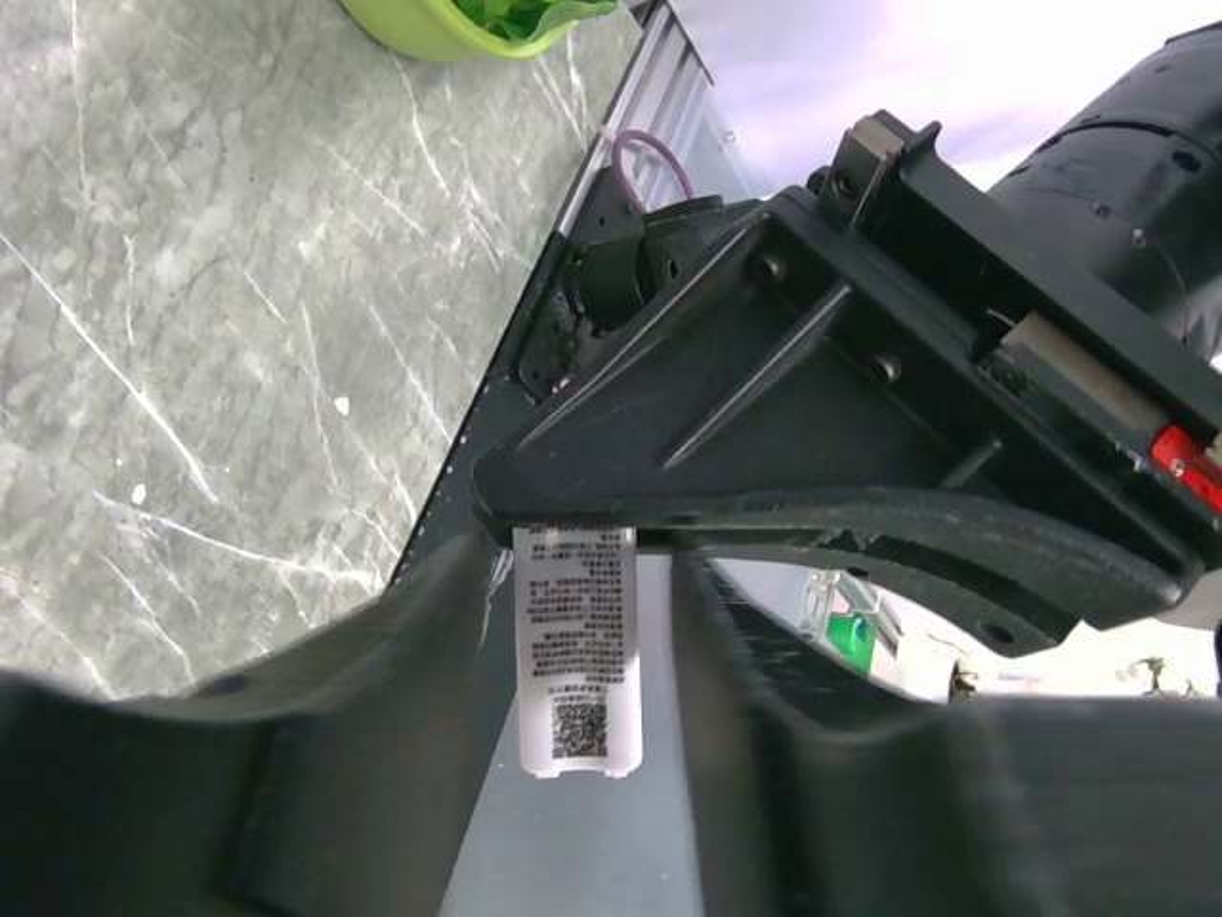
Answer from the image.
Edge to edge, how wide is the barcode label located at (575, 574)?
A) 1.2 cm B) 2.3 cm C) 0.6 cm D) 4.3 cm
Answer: B)
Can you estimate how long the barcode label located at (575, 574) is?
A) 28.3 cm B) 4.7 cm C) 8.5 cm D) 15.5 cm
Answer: B)
